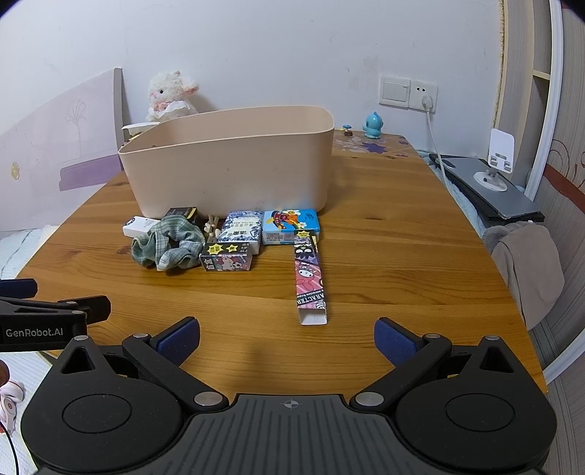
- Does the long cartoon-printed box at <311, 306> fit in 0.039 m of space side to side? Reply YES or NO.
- YES.
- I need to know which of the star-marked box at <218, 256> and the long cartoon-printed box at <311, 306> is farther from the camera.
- The star-marked box.
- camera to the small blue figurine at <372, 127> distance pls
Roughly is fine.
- 0.64 m.
